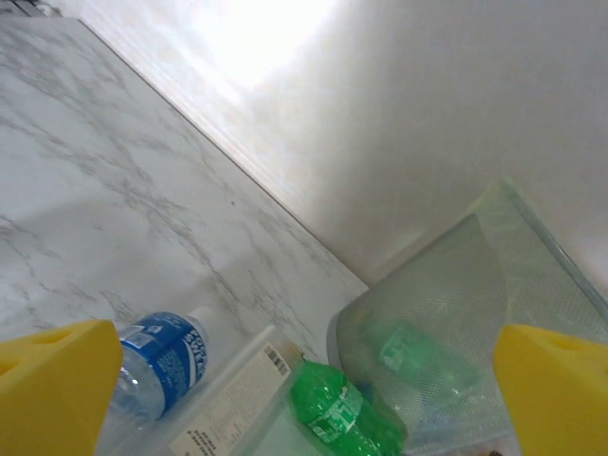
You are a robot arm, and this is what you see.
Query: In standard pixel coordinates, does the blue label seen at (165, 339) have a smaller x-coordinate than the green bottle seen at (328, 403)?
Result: Yes
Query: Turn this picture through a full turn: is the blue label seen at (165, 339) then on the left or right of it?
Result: Left
